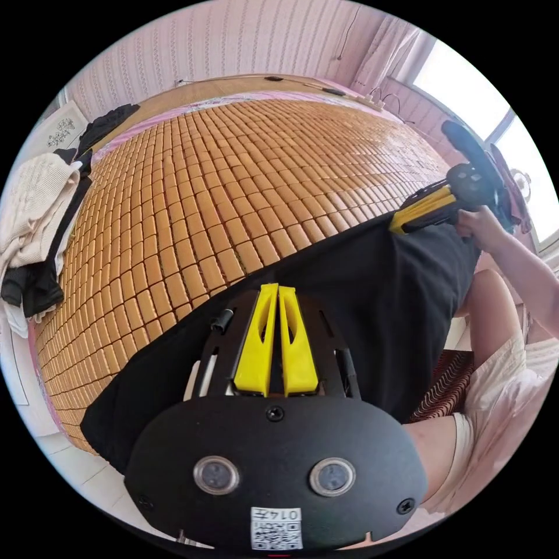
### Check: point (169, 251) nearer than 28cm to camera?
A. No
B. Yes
B.

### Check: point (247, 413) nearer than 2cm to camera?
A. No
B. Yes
A.

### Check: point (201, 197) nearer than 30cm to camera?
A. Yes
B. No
A.

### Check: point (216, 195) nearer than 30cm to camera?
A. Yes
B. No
A.

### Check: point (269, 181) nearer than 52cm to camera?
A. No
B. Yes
B.

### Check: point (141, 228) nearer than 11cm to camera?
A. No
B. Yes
A.

